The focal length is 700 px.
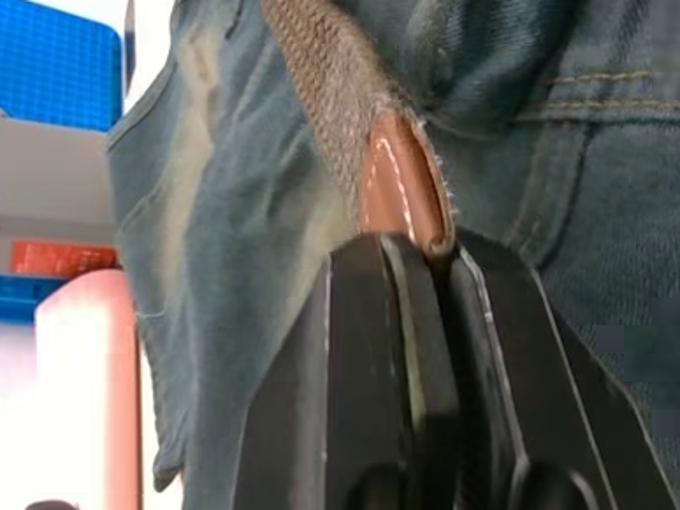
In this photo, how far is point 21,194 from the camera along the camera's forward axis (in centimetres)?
51.9

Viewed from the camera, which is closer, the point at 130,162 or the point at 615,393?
the point at 615,393

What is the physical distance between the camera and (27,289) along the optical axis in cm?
56.6

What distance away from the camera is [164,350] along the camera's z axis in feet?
1.20

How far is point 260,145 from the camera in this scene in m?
0.24

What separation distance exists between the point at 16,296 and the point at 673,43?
0.56 m

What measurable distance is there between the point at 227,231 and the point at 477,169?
11.9 centimetres

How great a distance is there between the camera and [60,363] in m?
0.48

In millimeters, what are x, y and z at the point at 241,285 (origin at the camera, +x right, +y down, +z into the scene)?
(-34, 11, 243)

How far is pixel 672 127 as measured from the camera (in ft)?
0.36

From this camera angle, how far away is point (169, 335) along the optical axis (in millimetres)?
355

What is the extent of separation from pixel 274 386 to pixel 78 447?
0.43 metres

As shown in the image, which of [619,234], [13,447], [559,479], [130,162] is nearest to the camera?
[559,479]

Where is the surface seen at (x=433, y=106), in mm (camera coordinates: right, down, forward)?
(20, -32, 148)

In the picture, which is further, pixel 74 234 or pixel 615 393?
pixel 74 234

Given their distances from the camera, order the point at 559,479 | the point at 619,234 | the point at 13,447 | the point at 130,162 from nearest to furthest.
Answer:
the point at 559,479 → the point at 619,234 → the point at 130,162 → the point at 13,447

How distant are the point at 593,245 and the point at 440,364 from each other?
0.07 m

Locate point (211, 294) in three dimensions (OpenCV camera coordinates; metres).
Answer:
(-0.046, 0.014, 0.252)

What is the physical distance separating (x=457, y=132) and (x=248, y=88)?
13.2cm

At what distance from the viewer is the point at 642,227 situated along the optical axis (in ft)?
0.38

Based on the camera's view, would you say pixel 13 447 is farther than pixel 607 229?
Yes

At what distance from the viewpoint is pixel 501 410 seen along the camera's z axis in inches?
2.39

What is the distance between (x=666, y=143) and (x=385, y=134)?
48mm
